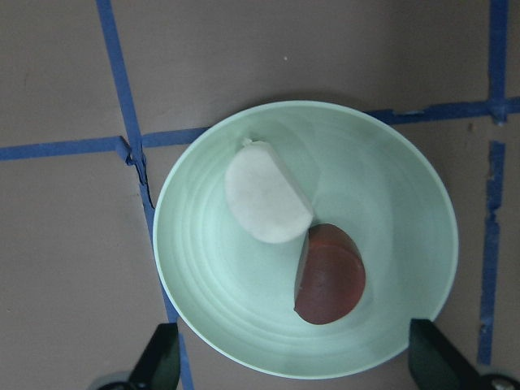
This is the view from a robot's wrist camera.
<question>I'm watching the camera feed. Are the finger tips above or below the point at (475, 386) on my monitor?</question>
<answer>above</answer>
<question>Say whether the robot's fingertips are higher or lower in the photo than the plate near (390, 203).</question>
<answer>lower</answer>
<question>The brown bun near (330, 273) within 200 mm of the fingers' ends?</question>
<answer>yes</answer>
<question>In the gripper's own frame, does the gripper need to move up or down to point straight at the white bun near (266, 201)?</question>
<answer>up</answer>
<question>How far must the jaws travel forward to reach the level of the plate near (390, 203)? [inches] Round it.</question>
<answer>4 in</answer>
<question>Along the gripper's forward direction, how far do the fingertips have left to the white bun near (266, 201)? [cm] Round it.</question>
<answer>8 cm</answer>
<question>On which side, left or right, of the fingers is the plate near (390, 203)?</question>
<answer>right</answer>
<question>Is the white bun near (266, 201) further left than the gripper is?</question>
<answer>yes</answer>
